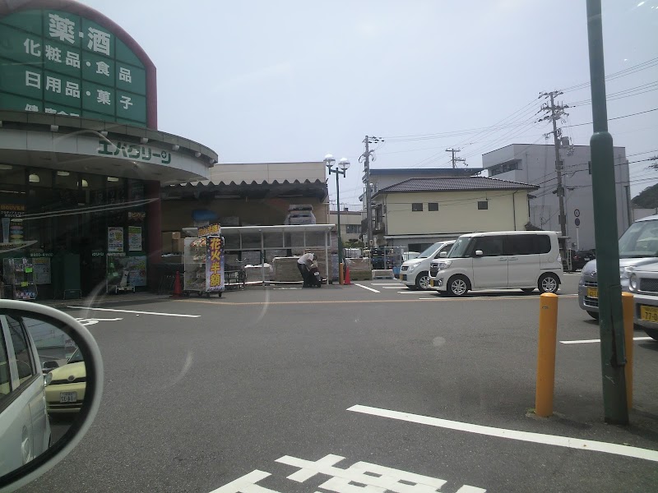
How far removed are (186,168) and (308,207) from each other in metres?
10.6

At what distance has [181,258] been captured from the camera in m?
21.0

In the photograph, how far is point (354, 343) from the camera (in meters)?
7.84

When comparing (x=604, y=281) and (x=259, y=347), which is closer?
(x=604, y=281)

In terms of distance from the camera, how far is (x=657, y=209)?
927 cm

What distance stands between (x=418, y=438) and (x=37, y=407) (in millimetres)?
2862

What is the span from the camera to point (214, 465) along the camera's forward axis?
3.62 metres

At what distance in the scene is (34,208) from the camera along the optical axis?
1517cm

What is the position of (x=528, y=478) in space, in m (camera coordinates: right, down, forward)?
(1.35, 1.57, 3.37)

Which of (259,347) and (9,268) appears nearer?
(259,347)

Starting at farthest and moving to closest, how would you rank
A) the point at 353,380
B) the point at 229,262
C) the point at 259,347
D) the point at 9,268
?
the point at 229,262
the point at 9,268
the point at 259,347
the point at 353,380

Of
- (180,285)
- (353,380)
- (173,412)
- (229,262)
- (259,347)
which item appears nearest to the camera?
(173,412)

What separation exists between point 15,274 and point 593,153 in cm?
1484

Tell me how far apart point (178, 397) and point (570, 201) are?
4979 cm

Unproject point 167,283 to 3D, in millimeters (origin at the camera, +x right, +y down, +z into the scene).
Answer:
(-5754, 1303, 17703)

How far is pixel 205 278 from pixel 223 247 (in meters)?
1.16

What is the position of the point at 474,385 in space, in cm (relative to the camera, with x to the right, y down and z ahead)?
(162, 155, 554)

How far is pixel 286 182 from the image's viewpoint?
25828 mm

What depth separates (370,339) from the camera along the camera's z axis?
8188mm

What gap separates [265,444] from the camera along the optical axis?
13.1 feet

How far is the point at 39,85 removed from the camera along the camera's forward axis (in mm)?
14727

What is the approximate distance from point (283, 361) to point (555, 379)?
3377 mm

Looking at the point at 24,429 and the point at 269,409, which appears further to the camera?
the point at 269,409
